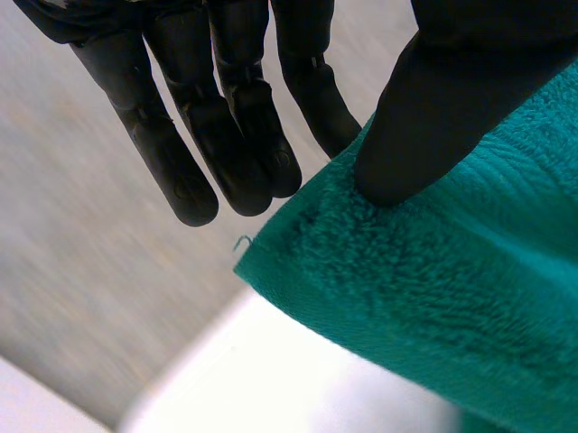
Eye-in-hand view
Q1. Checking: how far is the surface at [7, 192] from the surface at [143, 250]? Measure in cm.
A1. Around 20.2 cm, point to point.

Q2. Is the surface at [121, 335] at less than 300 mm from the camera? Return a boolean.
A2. false

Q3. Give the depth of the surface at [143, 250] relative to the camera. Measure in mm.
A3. Depth: 572 mm.

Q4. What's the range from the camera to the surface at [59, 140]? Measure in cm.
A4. Around 52.1 cm.

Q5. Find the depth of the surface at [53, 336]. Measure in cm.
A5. I'd say 53.9 cm.

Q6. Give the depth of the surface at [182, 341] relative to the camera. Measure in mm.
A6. Approximately 606 mm.

